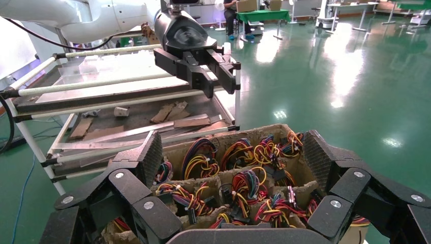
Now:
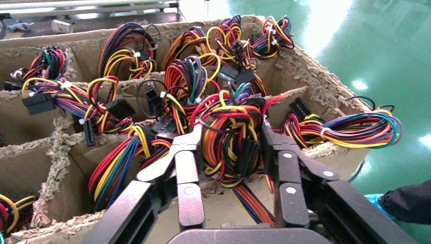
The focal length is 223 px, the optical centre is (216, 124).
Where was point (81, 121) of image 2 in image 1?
[185, 208]
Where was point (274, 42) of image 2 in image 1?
[296, 148]
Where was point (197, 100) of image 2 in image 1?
[254, 196]
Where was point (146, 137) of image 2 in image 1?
[229, 221]
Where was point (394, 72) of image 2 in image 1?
[421, 132]
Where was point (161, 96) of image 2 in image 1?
[233, 193]
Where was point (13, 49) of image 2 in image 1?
hidden
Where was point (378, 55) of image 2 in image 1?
[401, 116]
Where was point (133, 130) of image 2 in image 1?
[221, 216]
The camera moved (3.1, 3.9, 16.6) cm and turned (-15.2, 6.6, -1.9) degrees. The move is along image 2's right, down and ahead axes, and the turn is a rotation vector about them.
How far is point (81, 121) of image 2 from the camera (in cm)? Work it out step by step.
In image 1: (185, 208)
Lens distortion: small
Corrected for the turn = (185, 208) rotated by (15.2, -6.6, 1.9) degrees = (159, 145)
Disparity in x = 159 - 81 = 78 px
Pixels from centre = 159 - 216 = -57 px
Depth = (focal length * move right - pixels from centre * move ahead) / disparity = (223 * 3.1 - (-57) * 16.6) / 78 = (691.3 - (-946.2)) / 78 = 1637.5 / 78 = 21.0 cm
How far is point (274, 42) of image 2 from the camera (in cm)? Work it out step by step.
In image 1: (296, 148)
Lens distortion: small
Corrected for the turn = (296, 148) rotated by (15.2, -6.6, 1.9) degrees = (268, 91)
Disparity in y = 91 - 42 = 49 px
Pixels from centre = 91 - 124 = -33 px
Depth = (focal length * move down - pixels from centre * move ahead) / disparity = (223 * 3.9 - (-33) * 16.6) / 49 = (869.7 - (-547.8)) / 49 = 1417.5 / 49 = 28.9 cm
